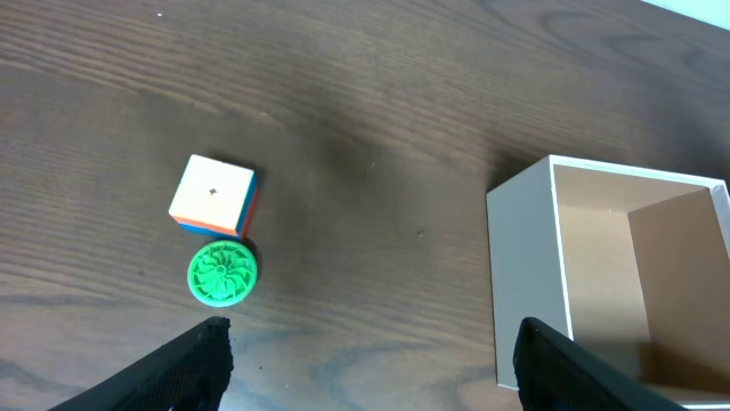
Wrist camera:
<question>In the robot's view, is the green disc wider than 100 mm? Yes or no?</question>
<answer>No.</answer>
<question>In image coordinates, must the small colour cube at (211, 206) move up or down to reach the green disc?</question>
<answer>Down.</answer>
